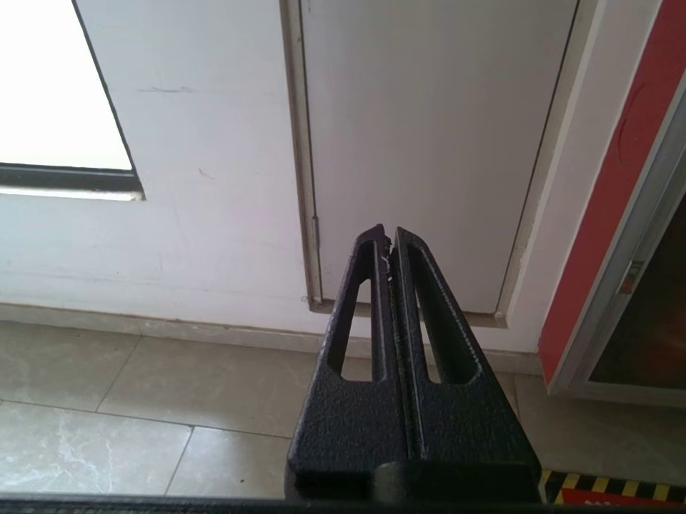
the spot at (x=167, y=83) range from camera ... 39.0 in
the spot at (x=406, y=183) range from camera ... 43.0 in
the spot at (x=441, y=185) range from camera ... 42.7 in
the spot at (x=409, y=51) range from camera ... 35.8 in
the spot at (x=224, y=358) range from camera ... 57.7 in
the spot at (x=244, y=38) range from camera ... 35.8 in
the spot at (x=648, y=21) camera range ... 31.3 in
